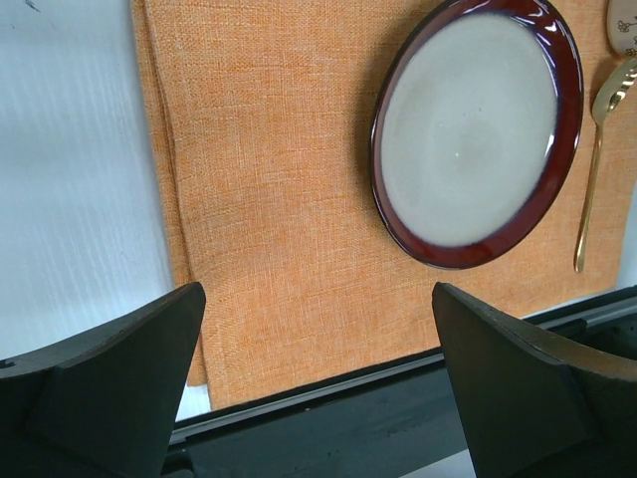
- Please report the left/right offset of the plate at 481,107 from the gripper. Give it in centimetres. Answer in JSON. Count right as positive.
- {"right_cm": 12.0}
- Is the gap between the fingertips and the orange cloth at 269,84 smaller than 9 cm? Answer in JSON.
- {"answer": false}
- If the gripper moves 10 cm in the direction it points, is it still short of the mug at 622,37, or not? Answer in JSON.
- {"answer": true}
- Along the gripper's pointing direction, how far is the fingertip plane from the gold spoon at 613,90, in centimetres? Answer in JSON.
- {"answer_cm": 23.5}
- lateral delta fingertips to the mug at 622,37
Give it in centimetres. Answer in JSON. Count right as positive.
- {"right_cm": 24.7}
